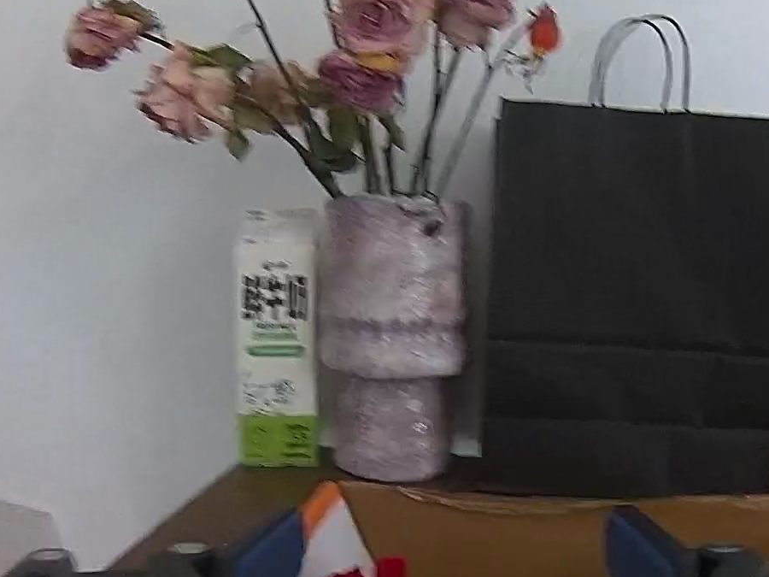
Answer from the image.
Q1. Looking at this photo, what's the depth of the milk carton at pixel [273, 259]? Give it in cm. Return JSON.
A1. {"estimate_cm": 54.7}

Q2. Estimate the physical length of the milk carton at pixel [273, 259] from the picture. Give it in cm. Return JSON.
A2. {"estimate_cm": 23.4}

